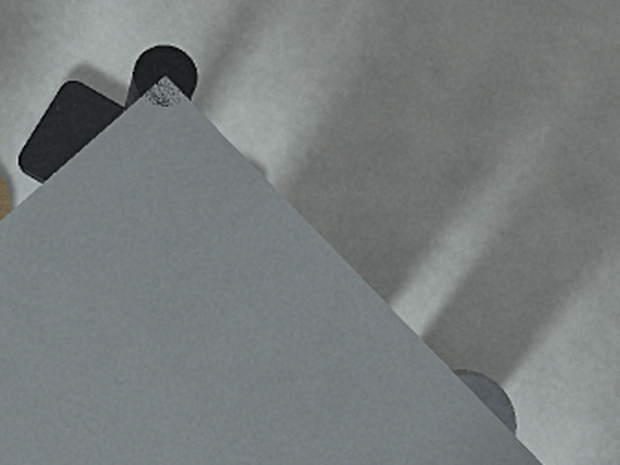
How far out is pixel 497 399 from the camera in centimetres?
77.4

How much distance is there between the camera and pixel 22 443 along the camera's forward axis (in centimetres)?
37.9

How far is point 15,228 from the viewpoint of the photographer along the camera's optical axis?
39.4 centimetres

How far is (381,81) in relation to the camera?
3.087 feet

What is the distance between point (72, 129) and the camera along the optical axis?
2.856ft

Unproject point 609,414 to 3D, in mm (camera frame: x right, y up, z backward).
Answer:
(216, -132, -920)

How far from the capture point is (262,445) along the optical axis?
1.298 ft

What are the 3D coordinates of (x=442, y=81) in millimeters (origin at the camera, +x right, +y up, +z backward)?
(98, 112, -952)

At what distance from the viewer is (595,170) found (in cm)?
96.3

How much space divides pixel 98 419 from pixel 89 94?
1.724 ft

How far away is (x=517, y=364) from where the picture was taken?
91.3 cm

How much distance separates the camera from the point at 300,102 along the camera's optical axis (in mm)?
923

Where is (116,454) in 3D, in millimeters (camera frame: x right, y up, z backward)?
(-60, -70, -385)
